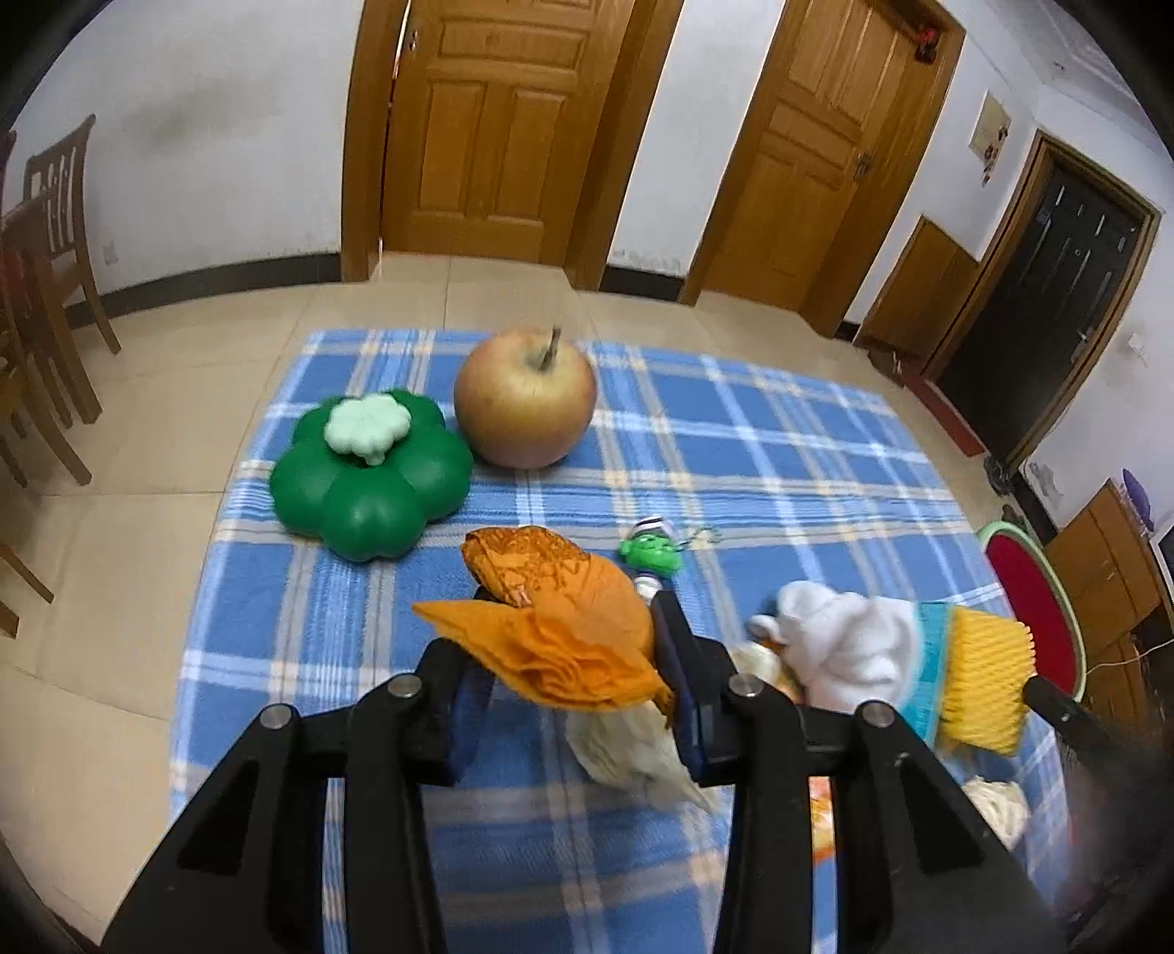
### Do you think the green flower-shaped toy at (x=368, y=511) or the apple is closer to the camera? Reply in plain English.
It looks like the green flower-shaped toy is nearer.

### open gripper how much for the apple (inches)? Reply in plain English.
Somewhere near 2.6 inches.

### Please give distance of the apple at (x=523, y=395) from the green flower-shaped toy at (x=368, y=511). (Unit: inches) Reply in plain English.
They're about 3.2 inches apart.

